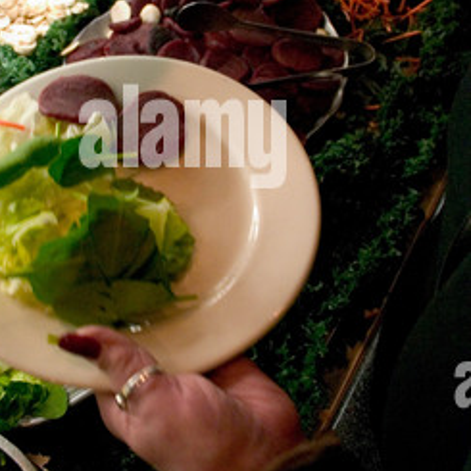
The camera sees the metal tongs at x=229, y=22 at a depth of 30.0 in.
